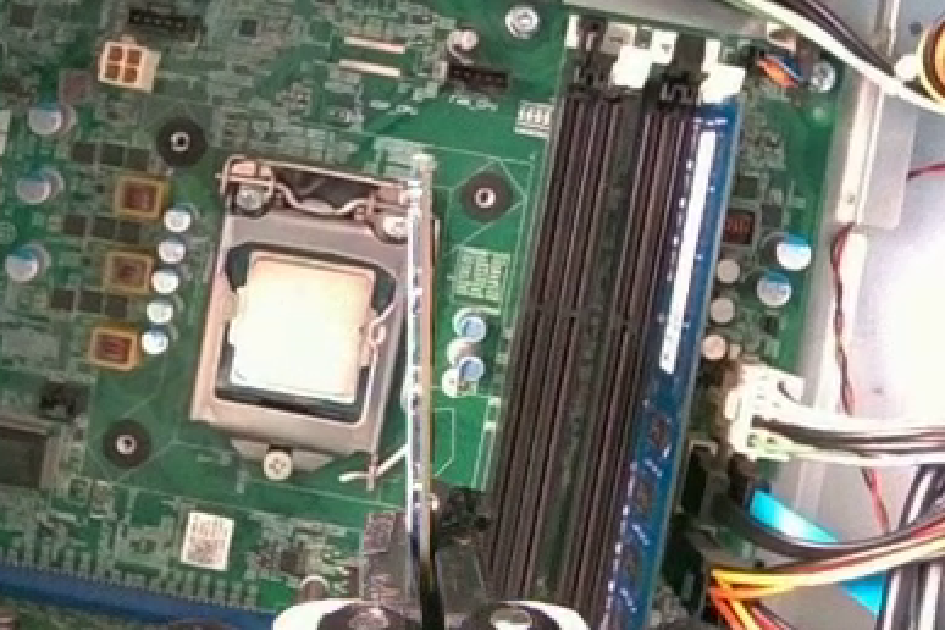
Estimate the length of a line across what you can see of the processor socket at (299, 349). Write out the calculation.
Real size ≈ 6.8 cm
Edge pixels: (287, 448), (322, 172)
Size in the image = sqrt((322 - 287)^2 + (448 - 172)^2) = 278 px
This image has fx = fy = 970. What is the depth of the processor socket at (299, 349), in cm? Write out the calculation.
Depth = focal length * real size / size in the image = 970 * 6.8 / 278 = 23.7 cm
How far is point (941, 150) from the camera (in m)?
0.248
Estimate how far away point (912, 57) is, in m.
0.219
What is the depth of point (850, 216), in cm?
24.7
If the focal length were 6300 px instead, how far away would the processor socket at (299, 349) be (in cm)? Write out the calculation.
Depth = focal length * real size / size in the image = 6300 * 6.8 / 278 = 154.1 cm
